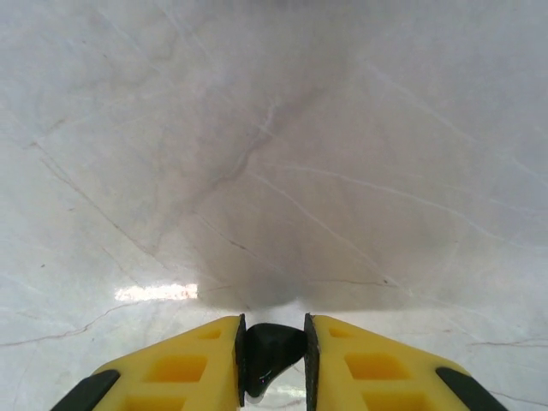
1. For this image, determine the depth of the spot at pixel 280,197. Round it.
9 centimeters.
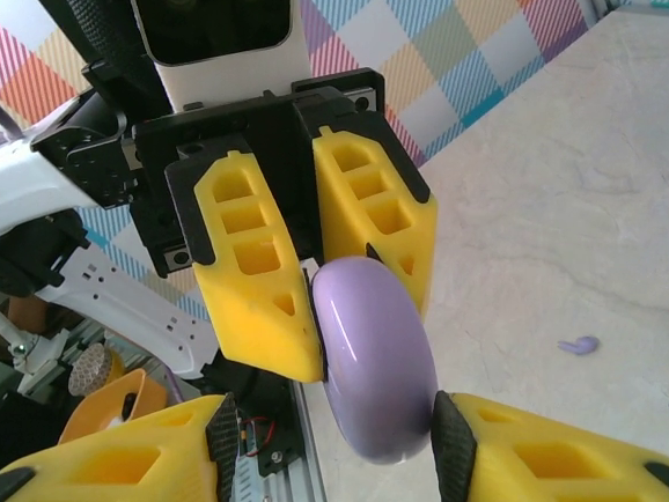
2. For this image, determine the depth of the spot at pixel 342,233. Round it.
13 centimeters.
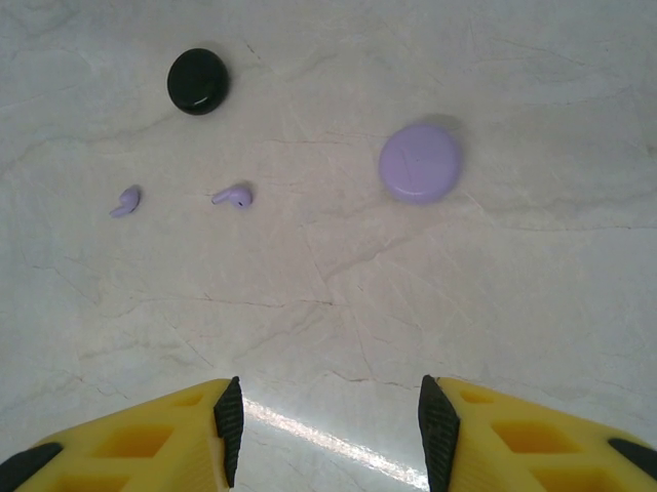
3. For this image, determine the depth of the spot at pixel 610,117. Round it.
23 centimeters.
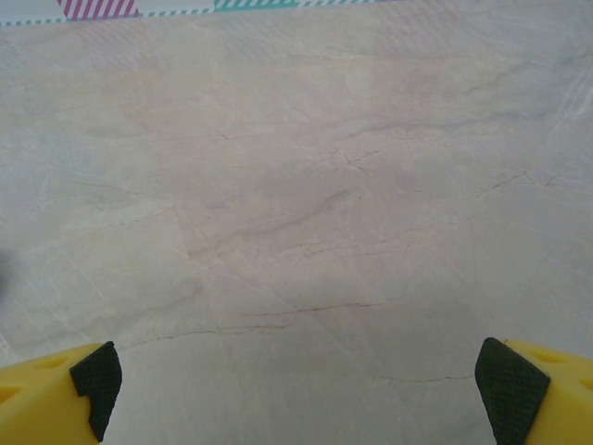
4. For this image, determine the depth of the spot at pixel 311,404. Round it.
14 centimeters.
